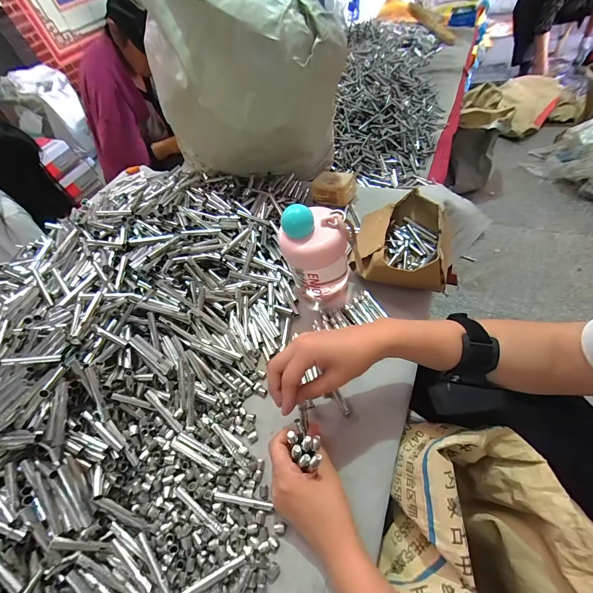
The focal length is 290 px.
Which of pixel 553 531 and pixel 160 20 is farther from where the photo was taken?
pixel 160 20

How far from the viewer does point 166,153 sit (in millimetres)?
1155

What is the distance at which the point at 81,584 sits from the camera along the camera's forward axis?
29.5cm

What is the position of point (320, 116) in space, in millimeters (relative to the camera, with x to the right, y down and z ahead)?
(46, -346, 565)

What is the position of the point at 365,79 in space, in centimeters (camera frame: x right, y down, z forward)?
(24.2, -76.2, 103.0)

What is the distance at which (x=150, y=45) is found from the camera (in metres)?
0.580

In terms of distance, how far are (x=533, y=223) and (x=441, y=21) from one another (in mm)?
1552

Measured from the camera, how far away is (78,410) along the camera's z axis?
1.163 feet

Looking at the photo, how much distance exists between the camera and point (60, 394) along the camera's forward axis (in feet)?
1.088

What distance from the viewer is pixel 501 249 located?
4.215 feet

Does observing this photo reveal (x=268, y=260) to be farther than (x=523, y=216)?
No

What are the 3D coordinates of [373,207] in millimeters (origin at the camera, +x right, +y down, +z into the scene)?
(163, -190, 624)

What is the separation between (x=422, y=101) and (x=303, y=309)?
121.4cm

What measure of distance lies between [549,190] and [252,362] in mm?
1844

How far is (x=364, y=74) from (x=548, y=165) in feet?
4.072

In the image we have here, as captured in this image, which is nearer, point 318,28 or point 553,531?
point 553,531

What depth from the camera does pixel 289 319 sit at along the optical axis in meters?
0.460

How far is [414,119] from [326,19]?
83.5 cm

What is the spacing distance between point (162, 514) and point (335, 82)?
2.225ft

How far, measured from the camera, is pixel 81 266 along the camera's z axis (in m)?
0.443

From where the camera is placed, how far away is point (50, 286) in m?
0.438

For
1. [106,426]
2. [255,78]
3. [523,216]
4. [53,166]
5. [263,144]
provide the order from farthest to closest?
1. [53,166]
2. [523,216]
3. [263,144]
4. [255,78]
5. [106,426]

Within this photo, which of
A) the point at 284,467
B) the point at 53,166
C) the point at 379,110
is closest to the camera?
the point at 284,467
